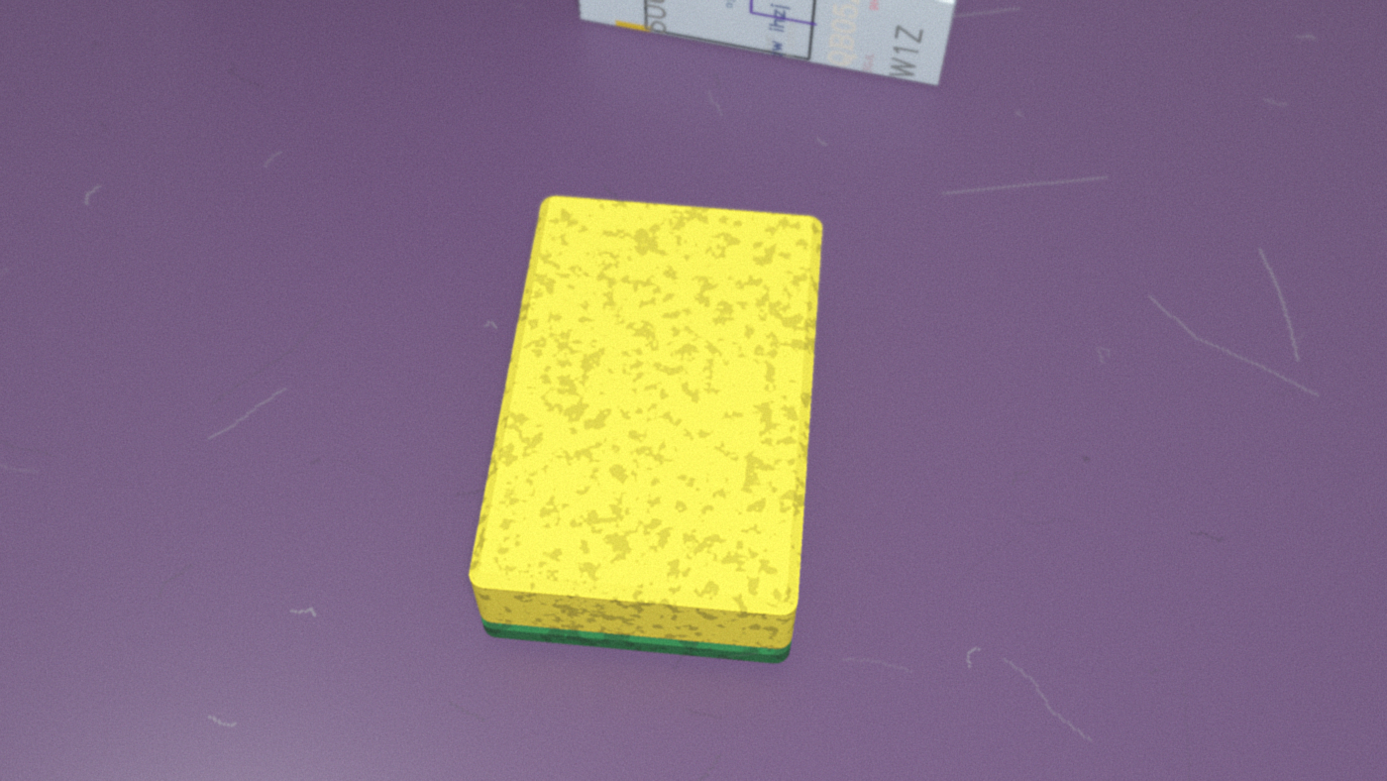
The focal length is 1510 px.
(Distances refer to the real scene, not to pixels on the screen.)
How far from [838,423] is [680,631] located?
2.40 inches

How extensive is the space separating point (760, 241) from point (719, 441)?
47 mm

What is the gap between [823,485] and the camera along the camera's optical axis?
11.75 inches

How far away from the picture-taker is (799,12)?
1.140ft

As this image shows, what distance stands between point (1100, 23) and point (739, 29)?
89 mm

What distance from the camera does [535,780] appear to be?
0.873 ft

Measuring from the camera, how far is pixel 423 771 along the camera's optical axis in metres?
0.267

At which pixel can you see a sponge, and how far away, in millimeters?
(654, 433), 276 millimeters

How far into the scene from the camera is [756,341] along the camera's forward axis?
287 mm

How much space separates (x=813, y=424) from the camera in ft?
1.004

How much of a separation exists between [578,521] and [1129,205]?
5.99 inches

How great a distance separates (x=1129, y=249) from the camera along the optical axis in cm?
33.1

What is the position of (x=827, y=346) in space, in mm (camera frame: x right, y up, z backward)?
(28, 9, -316)

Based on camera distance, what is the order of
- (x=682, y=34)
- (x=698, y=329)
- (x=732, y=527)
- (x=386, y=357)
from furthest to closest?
1. (x=682, y=34)
2. (x=386, y=357)
3. (x=698, y=329)
4. (x=732, y=527)

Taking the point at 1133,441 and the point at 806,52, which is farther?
the point at 806,52

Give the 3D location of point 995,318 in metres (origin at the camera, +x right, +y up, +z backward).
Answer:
(0.064, 0.015, -0.320)

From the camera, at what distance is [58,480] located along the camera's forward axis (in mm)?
298
